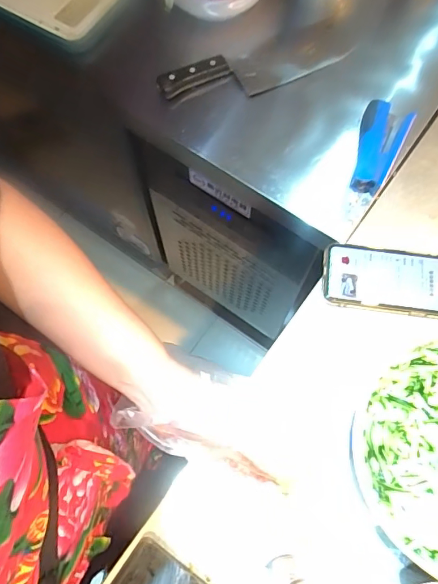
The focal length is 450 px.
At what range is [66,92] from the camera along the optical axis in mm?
721

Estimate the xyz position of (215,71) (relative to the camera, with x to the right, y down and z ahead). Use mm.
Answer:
(-5, -301, 623)

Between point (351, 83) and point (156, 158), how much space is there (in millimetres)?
299

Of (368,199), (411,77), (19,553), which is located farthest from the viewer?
(411,77)

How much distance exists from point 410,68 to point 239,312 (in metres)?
0.657

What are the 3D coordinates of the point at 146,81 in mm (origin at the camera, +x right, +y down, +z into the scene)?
(-100, -291, 630)

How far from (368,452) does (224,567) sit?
18.6cm

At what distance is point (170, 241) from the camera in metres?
1.028

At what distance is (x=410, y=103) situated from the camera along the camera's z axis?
2.037ft

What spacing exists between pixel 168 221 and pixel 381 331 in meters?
0.534

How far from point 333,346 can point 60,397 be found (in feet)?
0.952

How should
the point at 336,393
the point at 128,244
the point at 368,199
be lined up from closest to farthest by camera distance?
the point at 336,393, the point at 368,199, the point at 128,244

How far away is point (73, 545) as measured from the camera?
0.390 metres

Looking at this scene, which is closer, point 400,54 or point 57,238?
point 57,238

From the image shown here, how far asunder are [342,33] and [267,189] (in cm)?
30.1

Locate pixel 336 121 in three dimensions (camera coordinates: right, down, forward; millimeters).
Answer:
(157, -226, 604)

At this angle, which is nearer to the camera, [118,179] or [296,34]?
[296,34]

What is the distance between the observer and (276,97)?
626 mm

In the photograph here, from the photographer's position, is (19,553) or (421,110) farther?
(421,110)

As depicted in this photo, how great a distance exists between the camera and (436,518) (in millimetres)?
399

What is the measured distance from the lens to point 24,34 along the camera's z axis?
0.655 meters

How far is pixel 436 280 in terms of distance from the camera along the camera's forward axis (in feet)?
1.758

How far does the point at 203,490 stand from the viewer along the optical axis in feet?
1.551
